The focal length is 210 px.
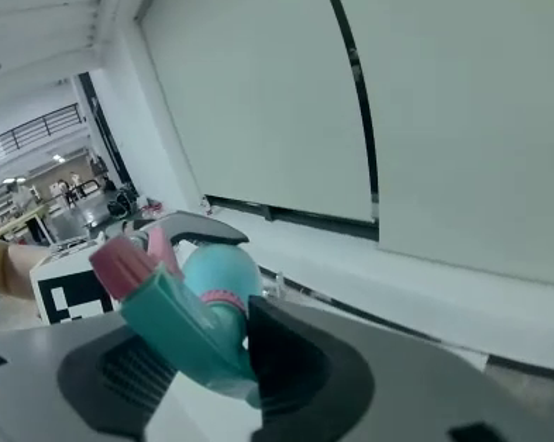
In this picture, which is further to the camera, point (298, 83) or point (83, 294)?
point (298, 83)

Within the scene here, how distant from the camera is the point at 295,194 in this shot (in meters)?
1.445

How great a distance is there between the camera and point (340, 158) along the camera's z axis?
3.621 feet

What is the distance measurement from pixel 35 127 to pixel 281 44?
7.161m

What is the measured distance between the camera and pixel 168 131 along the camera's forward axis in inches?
73.27

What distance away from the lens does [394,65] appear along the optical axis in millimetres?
705

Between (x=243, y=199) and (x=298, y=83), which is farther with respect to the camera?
(x=243, y=199)

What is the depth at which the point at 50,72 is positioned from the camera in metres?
1.289

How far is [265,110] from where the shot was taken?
46.75 inches

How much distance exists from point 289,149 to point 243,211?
0.945 m

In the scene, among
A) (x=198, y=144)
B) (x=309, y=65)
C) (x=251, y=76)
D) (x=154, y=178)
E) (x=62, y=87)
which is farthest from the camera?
(x=62, y=87)

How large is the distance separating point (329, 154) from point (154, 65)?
6.280 feet

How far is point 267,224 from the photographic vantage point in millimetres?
1791

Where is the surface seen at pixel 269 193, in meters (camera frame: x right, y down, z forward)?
(-0.048, -0.203, 1.588)

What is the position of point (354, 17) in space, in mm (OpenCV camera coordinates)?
(376, -793, 655)

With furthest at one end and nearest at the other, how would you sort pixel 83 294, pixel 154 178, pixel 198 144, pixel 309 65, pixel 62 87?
1. pixel 62 87
2. pixel 154 178
3. pixel 198 144
4. pixel 309 65
5. pixel 83 294

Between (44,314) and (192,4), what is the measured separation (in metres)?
1.801

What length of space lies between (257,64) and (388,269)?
1350mm

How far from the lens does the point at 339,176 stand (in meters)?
1.169

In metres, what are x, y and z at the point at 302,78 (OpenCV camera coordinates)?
(0.161, -0.701, 0.947)

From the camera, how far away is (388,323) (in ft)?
3.820

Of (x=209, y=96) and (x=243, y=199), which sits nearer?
(x=209, y=96)

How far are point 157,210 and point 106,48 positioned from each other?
7.690ft
